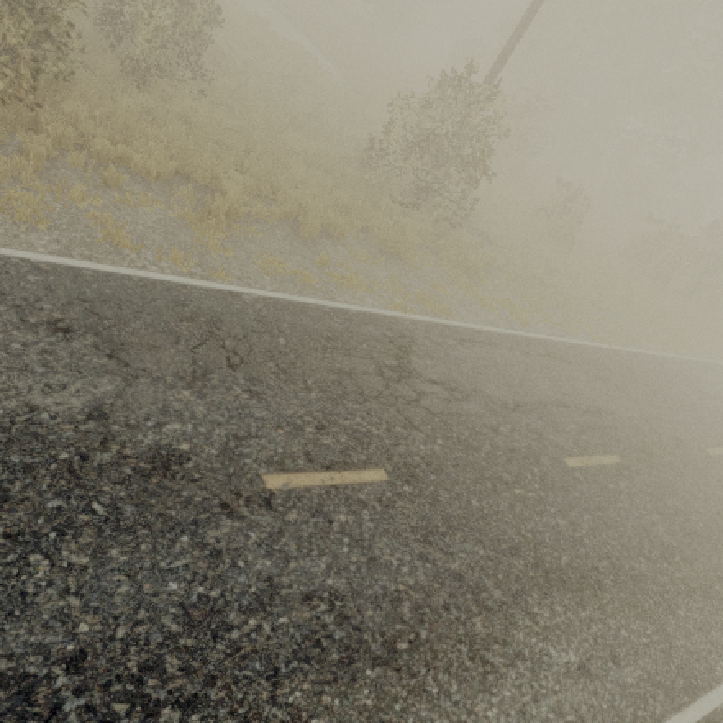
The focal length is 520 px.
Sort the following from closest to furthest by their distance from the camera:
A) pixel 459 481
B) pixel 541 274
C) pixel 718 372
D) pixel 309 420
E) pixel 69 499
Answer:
pixel 69 499
pixel 309 420
pixel 459 481
pixel 541 274
pixel 718 372

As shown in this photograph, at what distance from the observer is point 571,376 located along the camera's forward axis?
40.4ft

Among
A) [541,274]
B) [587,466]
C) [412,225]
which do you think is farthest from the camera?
[541,274]

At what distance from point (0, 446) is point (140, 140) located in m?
7.87

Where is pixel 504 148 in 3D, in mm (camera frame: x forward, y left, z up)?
(25400, -6107, 9297)

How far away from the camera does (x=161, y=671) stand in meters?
3.68

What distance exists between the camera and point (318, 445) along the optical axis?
252 inches

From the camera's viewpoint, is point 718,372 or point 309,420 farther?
point 718,372

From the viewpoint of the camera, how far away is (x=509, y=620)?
6.02 metres

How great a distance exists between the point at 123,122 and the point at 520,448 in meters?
9.32

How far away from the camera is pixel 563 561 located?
7.31m

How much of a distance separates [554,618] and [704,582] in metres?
3.98

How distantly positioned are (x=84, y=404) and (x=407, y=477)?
4.01 m

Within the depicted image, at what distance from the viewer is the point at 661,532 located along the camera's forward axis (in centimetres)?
927

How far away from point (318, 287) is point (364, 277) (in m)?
1.71

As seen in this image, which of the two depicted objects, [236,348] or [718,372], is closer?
[236,348]

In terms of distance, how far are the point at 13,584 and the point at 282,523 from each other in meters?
2.50

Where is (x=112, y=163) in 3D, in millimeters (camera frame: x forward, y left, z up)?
(9415, 4554, 3567)

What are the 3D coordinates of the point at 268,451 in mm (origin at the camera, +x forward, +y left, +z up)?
(5887, 1096, -1053)

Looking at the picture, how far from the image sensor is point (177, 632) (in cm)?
395

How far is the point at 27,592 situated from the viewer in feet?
11.7

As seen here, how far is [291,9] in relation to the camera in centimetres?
2964

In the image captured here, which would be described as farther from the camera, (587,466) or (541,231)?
(541,231)
